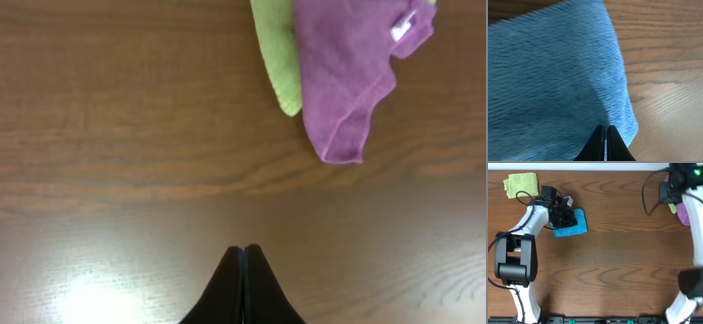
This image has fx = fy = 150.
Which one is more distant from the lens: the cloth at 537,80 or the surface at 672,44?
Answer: the surface at 672,44
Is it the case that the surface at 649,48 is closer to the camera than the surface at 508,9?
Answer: no
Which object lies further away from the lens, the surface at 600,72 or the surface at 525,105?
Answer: the surface at 600,72
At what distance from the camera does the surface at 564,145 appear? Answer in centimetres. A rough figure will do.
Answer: 10 centimeters
